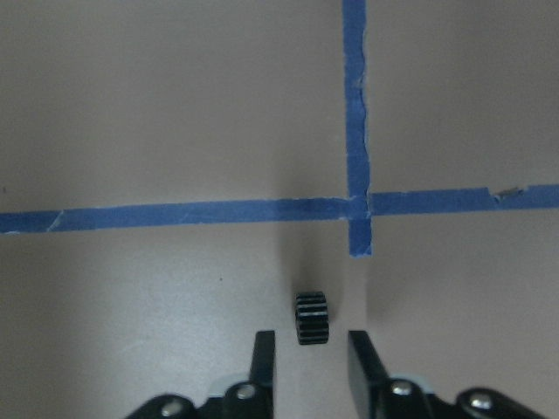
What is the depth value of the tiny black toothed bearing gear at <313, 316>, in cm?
16.9 cm
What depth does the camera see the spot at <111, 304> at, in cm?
19.1 cm
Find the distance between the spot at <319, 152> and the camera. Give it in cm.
17.8 cm
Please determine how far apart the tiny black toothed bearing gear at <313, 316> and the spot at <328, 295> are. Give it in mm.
17 mm
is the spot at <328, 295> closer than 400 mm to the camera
yes
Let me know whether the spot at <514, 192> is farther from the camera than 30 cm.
no
